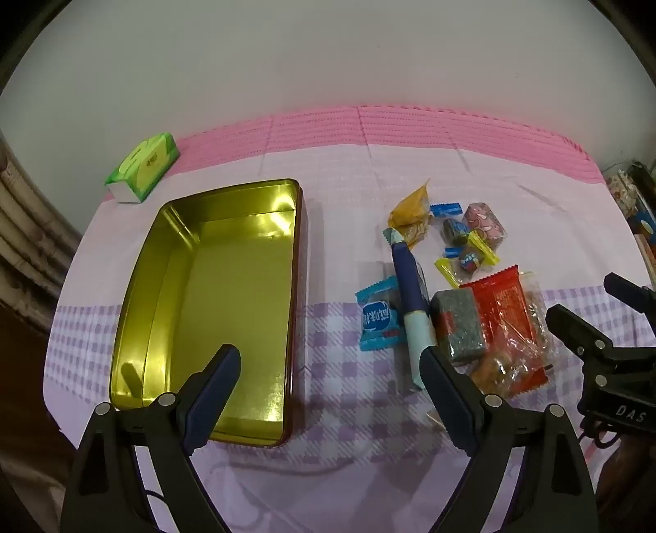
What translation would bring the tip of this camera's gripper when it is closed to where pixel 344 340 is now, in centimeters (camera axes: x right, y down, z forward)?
(1.3, 1.8, 7.8)

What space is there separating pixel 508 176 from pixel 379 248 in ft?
0.86

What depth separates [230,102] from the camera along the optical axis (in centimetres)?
37.9

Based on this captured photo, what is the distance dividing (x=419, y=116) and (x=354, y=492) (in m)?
0.54

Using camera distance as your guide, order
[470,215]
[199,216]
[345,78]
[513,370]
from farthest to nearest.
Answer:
1. [345,78]
2. [199,216]
3. [470,215]
4. [513,370]

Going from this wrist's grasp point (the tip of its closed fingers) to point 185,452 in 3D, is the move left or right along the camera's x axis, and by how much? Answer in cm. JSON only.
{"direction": "left", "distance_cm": 3.9}

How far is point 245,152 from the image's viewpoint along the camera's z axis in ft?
1.18

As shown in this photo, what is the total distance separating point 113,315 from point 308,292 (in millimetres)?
263

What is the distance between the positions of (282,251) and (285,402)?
156 mm

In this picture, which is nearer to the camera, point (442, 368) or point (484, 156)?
point (442, 368)

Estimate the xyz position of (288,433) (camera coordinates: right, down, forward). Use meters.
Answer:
(-0.026, 0.099, 0.136)

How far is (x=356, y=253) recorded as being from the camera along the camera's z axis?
24.8 cm

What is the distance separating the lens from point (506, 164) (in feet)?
1.01

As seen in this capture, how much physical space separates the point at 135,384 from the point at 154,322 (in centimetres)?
7.4

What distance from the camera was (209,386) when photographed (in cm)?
7.4

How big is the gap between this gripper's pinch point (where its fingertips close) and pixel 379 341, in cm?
7.9

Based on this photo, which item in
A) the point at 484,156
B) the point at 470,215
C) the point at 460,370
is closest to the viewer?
the point at 460,370

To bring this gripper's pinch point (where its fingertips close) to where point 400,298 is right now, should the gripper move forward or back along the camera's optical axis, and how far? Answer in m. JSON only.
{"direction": "forward", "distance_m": 0.048}

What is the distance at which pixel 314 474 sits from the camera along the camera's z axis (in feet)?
0.51

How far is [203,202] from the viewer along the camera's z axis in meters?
0.26

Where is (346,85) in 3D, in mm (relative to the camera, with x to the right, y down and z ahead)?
(32, -353, 363)

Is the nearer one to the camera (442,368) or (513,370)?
(442,368)

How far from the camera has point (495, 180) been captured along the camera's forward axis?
0.29 meters

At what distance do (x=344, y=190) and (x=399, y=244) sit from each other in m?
0.13

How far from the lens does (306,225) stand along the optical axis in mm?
258

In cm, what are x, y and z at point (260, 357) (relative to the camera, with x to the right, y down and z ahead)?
(-6.0, 7.0, 20.7)

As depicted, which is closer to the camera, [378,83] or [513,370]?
[513,370]
